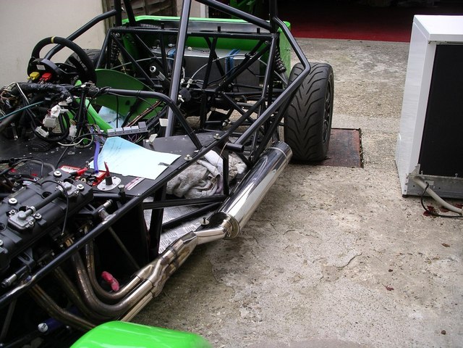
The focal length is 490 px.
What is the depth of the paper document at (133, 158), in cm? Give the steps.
Endpoints: (105, 141), (177, 158)
Physical size ≈ 27.9 cm
Apparent size = sqrt((177 - 105)^2 + (158 - 141)^2) = 74 px
Distance = focal length * physical size / apparent size = 490 * 27.9 / 74 = 184.7 cm
